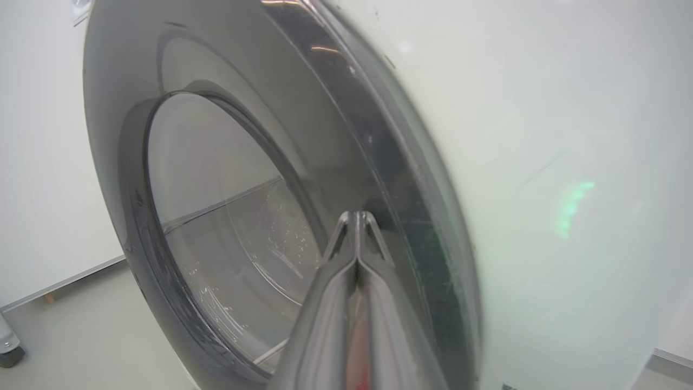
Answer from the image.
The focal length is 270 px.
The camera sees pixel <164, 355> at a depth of 62.9 centimeters.
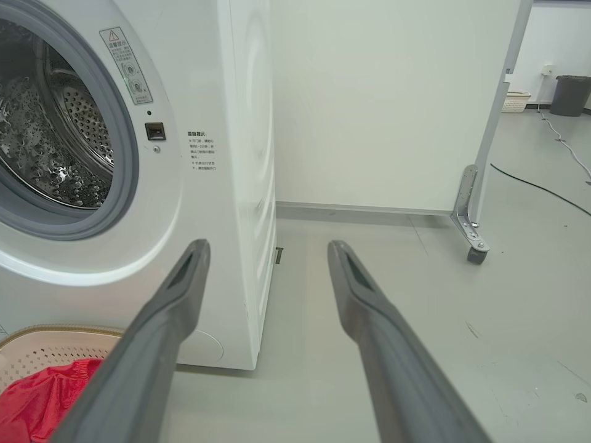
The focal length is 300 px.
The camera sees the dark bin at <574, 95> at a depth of 245.1 centimeters.
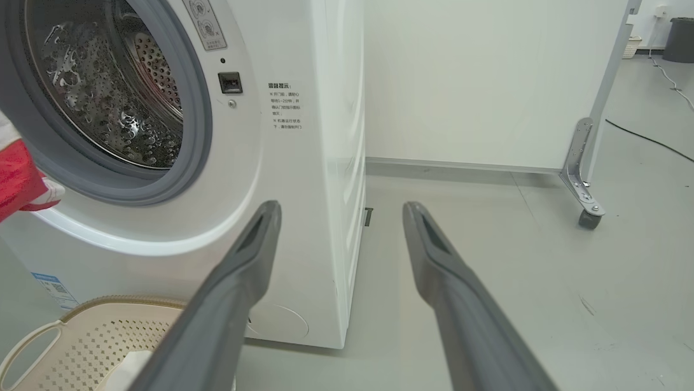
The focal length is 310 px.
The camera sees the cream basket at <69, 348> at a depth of 43.4 centimeters.
